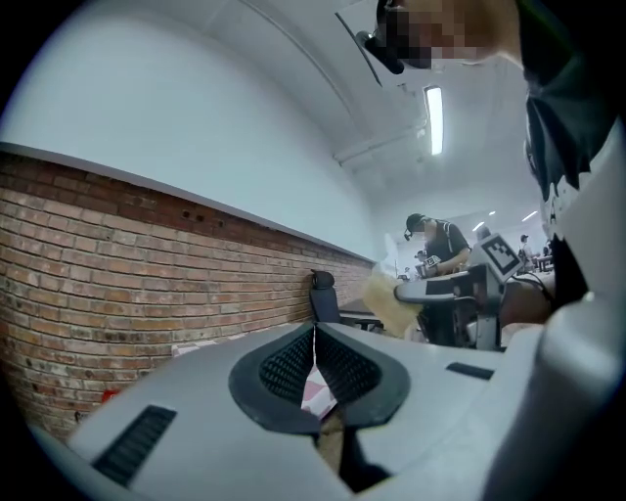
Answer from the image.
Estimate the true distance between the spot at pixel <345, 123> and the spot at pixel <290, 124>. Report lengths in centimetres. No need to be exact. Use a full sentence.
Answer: The spot at pixel <290, 124> lies at a distance from the spot at pixel <345, 123> of about 111 cm.
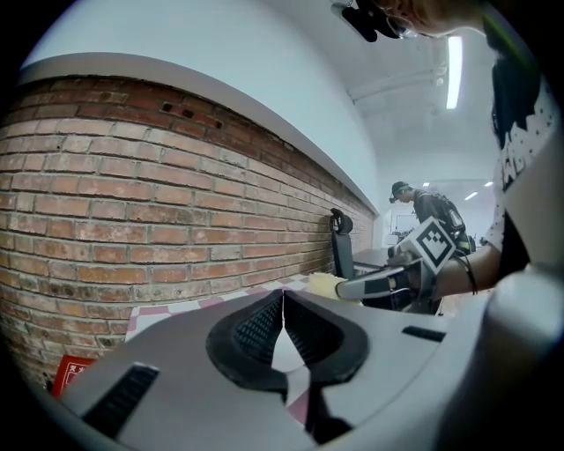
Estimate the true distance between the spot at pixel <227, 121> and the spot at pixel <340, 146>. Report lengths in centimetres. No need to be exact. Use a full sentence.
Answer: The spot at pixel <340, 146> lies at a distance from the spot at pixel <227, 121> of about 77 cm.
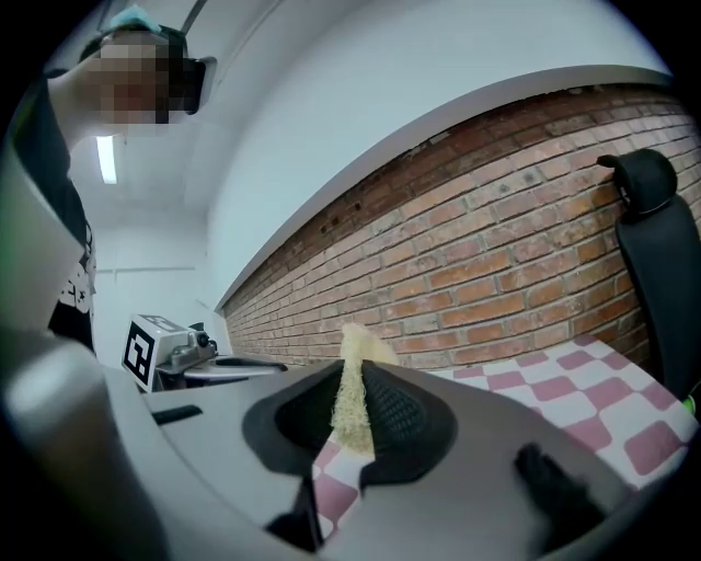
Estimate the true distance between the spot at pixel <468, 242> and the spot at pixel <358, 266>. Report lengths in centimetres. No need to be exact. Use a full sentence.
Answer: The spot at pixel <358, 266> lies at a distance from the spot at pixel <468, 242> of about 38 cm.
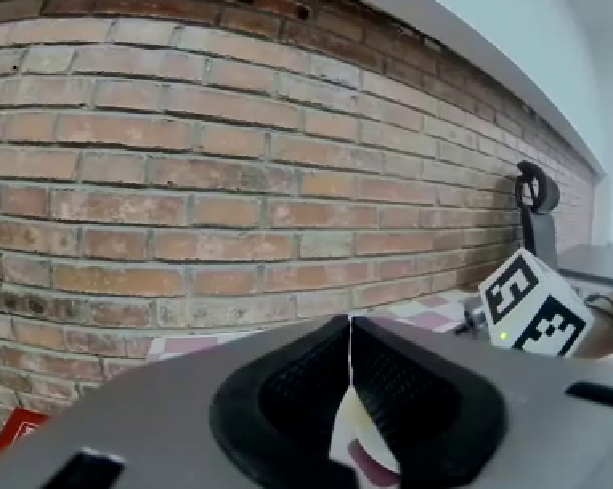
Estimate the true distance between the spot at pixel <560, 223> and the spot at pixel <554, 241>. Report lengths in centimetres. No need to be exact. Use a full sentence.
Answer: The spot at pixel <554, 241> lies at a distance from the spot at pixel <560, 223> of about 65 cm.
